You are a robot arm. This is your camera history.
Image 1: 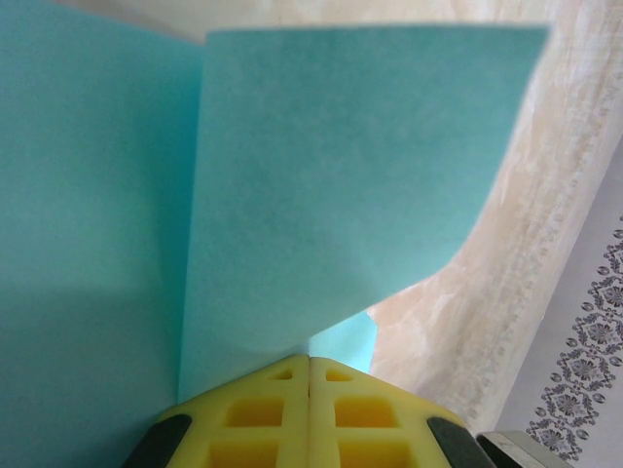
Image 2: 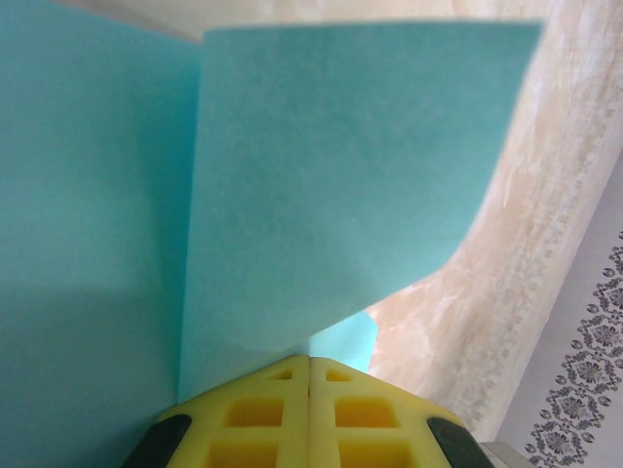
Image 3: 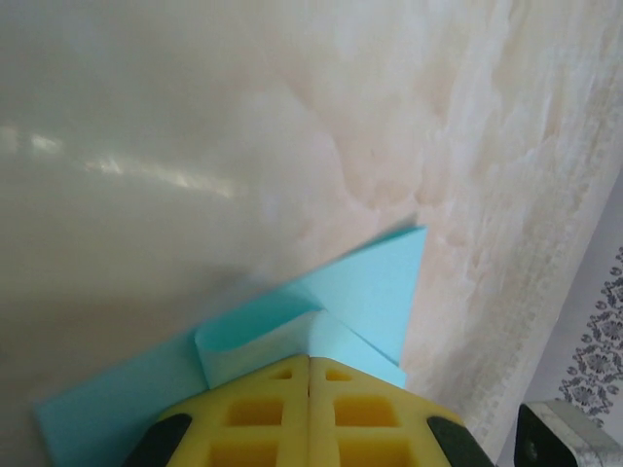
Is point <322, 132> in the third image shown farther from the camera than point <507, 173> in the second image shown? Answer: No
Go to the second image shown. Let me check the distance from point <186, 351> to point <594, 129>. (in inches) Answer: ~14.2 inches
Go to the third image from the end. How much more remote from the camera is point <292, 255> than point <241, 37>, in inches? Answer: ~1.0 inches
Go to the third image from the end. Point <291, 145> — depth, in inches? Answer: ~2.6 inches
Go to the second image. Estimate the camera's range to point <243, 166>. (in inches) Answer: ~2.4 inches
